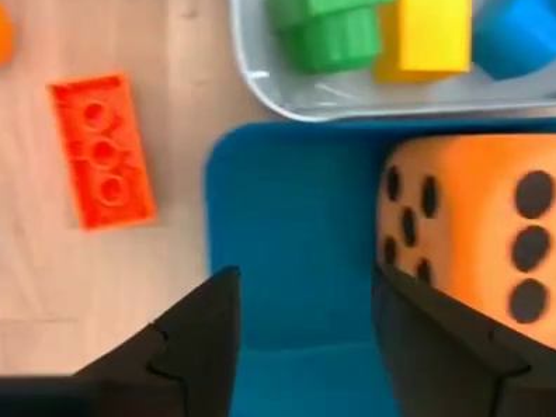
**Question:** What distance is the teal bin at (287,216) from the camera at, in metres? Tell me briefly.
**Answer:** The teal bin at (287,216) has a depth from the camera of 0.227 metres.

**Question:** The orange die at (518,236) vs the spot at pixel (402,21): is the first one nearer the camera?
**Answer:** yes

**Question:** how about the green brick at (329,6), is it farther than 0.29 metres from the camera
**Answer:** no

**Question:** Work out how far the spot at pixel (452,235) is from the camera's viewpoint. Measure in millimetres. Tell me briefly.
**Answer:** From where the picture was taken, the spot at pixel (452,235) is about 163 millimetres away.

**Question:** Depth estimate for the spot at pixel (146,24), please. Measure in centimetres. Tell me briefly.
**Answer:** The z-distance from the camera to the spot at pixel (146,24) is 20.3 centimetres.

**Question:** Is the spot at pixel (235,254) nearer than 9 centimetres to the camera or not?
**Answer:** no

